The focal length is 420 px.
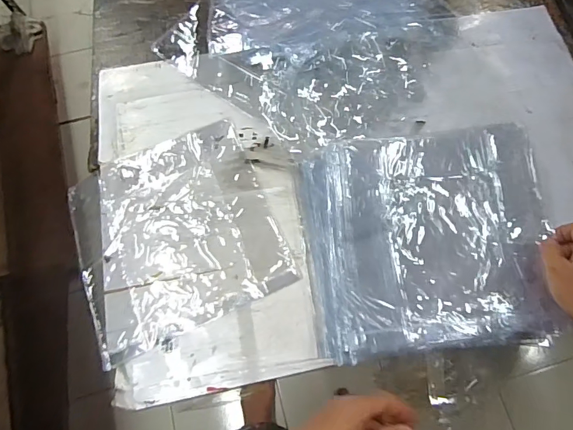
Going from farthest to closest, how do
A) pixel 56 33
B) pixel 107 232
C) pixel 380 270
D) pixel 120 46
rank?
pixel 56 33 → pixel 120 46 → pixel 107 232 → pixel 380 270

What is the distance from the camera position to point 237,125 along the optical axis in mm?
593

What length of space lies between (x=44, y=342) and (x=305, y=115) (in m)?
1.27

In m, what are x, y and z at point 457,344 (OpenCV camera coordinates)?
(0.188, 0.140, 0.466)

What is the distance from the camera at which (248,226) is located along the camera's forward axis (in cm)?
55.6

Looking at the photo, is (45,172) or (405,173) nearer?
(405,173)

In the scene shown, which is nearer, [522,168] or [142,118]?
[522,168]

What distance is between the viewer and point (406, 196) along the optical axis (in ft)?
1.72

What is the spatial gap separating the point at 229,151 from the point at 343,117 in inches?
6.44

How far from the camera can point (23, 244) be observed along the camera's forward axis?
4.774ft

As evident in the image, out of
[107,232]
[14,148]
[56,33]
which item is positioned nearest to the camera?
[107,232]

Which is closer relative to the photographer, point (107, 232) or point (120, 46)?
point (107, 232)

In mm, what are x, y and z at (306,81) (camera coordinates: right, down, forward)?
(29, -181, 557)

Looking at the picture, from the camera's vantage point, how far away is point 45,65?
5.369 feet

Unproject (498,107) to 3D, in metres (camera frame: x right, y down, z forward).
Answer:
(0.312, -0.158, 0.588)

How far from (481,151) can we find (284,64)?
0.933 ft

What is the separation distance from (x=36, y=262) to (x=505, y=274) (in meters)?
1.44

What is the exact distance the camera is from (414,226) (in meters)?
0.52

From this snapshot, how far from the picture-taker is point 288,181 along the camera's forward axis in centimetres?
56.3

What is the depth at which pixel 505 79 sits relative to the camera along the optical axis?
59.9cm

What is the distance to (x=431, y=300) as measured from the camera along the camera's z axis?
489 mm

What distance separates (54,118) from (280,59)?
1.34 m

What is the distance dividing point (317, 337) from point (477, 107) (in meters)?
0.39
